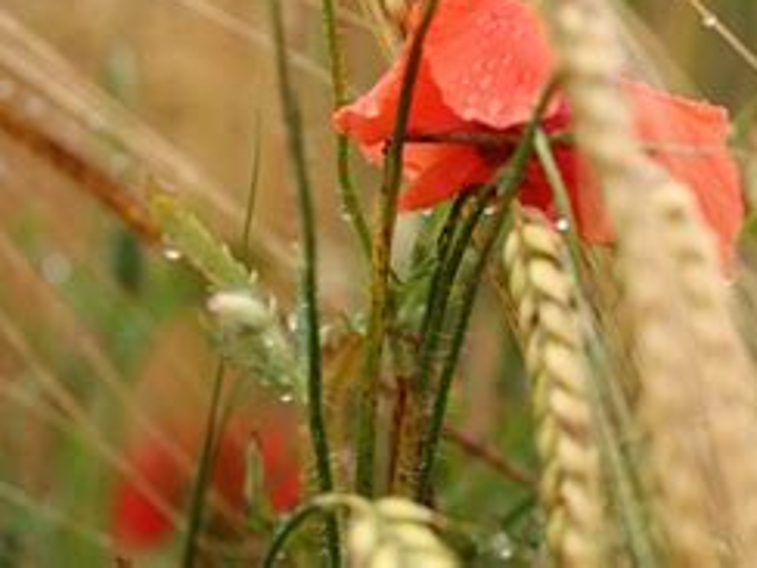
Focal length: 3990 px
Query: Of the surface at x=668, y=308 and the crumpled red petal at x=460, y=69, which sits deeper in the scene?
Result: The crumpled red petal at x=460, y=69.
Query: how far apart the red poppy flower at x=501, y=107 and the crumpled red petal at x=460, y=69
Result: About 0.3 in.
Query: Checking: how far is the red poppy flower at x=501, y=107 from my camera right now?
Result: About 21.5 in.
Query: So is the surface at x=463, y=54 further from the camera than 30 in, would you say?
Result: Nope.
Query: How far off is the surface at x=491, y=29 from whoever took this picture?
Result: About 21.7 in.
